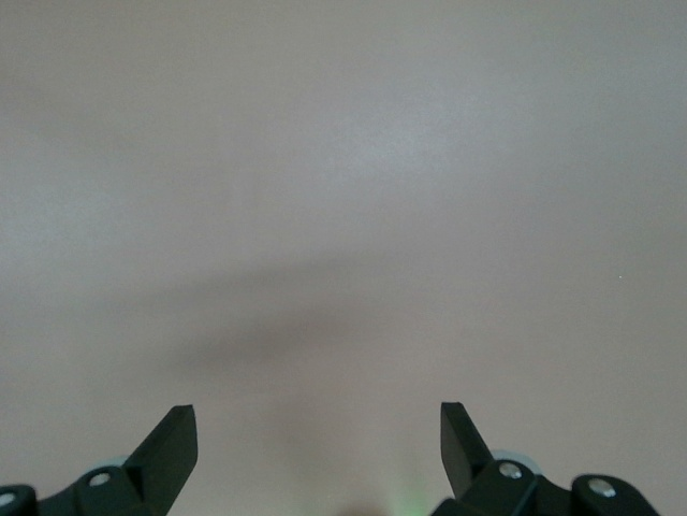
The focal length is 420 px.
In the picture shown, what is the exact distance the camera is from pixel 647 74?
59.6 centimetres

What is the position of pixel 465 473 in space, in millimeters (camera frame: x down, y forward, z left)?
(61, 119, -34)

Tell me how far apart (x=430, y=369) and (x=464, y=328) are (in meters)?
0.086

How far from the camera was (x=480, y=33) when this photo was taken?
0.590m

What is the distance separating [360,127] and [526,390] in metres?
0.498

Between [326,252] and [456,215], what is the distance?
0.206 m

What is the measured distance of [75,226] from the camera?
0.643 m

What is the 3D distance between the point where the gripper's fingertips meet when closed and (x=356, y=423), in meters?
0.569

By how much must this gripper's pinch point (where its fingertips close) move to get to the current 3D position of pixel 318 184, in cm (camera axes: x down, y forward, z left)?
(-17.3, 46.5, 3.1)

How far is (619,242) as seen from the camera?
63.6 cm

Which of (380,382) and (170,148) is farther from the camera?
(380,382)

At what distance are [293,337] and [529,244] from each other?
397mm

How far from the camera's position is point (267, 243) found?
64.4cm

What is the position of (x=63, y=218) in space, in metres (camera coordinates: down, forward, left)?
(-0.064, 0.642, 0.440)

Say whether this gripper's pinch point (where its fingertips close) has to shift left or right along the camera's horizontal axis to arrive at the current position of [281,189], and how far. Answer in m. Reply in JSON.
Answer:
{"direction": "left", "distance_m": 0.087}

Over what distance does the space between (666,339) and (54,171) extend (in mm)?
996

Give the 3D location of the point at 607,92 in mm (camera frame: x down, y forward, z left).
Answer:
(-243, 601, -381)

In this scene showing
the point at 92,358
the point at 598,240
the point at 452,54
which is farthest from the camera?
the point at 92,358

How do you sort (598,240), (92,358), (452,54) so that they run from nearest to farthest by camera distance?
(452,54) → (598,240) → (92,358)

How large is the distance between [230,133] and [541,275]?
52.4cm

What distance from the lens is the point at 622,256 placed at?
0.639 m

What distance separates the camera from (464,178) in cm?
62.4

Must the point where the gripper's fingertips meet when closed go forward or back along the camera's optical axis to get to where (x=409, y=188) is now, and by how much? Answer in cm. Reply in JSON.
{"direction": "forward", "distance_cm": 46.4}

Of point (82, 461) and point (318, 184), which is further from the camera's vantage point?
point (82, 461)

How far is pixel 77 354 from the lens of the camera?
26.67 inches

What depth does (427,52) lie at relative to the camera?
595 millimetres
